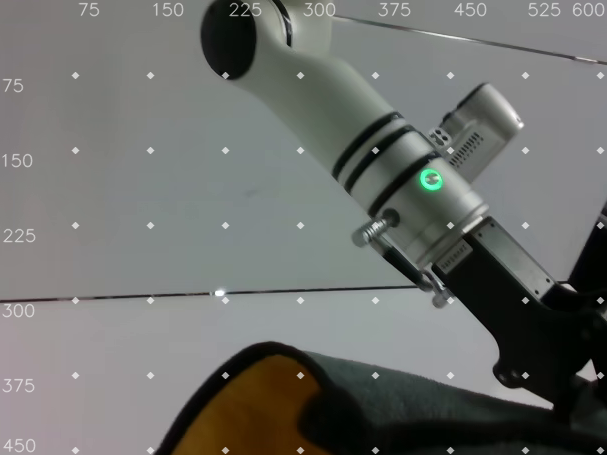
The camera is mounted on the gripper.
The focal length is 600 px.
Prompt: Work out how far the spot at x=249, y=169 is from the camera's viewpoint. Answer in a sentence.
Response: The image puts the spot at x=249, y=169 at a depth of 772 millimetres.

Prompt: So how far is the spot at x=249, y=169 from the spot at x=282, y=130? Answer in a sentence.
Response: The actual distance between the spot at x=249, y=169 and the spot at x=282, y=130 is close to 65 millimetres.

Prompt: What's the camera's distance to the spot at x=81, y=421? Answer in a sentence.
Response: From the look of it, the spot at x=81, y=421 is 641 millimetres from the camera.

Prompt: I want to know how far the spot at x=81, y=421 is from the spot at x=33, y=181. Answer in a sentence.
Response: The spot at x=81, y=421 and the spot at x=33, y=181 sit about 270 millimetres from each other.

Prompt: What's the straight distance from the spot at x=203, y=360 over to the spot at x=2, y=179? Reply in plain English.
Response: Straight-line distance, the spot at x=203, y=360 to the spot at x=2, y=179: 311 millimetres.

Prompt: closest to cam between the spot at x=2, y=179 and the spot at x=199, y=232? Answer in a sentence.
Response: Of the spot at x=2, y=179 and the spot at x=199, y=232, nearest the camera position is the spot at x=2, y=179.

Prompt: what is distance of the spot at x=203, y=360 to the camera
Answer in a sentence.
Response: From the look of it, the spot at x=203, y=360 is 750 millimetres from the camera.

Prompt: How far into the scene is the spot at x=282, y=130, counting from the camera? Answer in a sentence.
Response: From the viewpoint of this photo, the spot at x=282, y=130 is 758 millimetres away.

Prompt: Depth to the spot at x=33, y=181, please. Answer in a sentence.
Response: The z-distance from the camera to the spot at x=33, y=181 is 690 millimetres.

